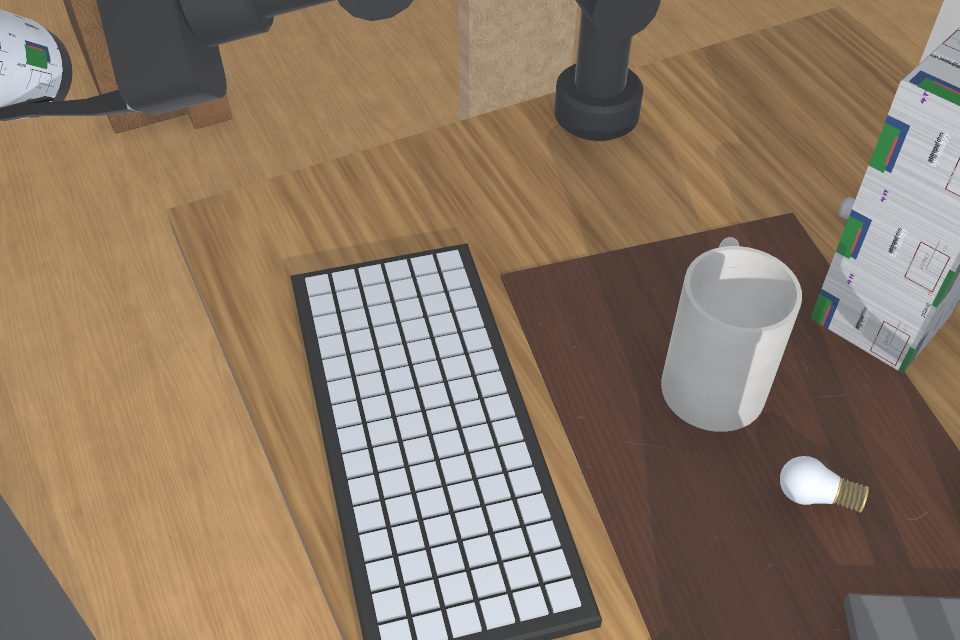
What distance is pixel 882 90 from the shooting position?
906 millimetres

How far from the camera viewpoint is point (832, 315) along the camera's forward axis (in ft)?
2.352

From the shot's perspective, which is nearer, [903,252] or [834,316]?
[903,252]

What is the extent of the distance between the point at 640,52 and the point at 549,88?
0.289 metres

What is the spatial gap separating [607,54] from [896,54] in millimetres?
308

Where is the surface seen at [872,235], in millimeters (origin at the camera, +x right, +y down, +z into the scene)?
(245, -53, 654)

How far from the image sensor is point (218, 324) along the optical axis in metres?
0.730

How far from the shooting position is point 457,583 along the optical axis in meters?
0.586

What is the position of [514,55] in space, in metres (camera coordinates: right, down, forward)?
(0.061, -0.465, 1.840)

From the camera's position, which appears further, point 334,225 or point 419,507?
point 334,225

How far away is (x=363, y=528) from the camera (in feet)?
1.996

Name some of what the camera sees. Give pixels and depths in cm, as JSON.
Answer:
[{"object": "keyboard", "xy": [436, 457], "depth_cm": 64.4}]

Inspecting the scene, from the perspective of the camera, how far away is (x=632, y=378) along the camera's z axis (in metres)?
0.699

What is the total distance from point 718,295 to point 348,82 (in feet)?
4.932

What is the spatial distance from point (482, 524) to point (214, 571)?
86.1 cm

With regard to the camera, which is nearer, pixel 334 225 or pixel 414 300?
pixel 414 300

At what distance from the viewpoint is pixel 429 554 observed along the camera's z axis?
60.1 centimetres

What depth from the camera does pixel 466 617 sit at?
0.573 m
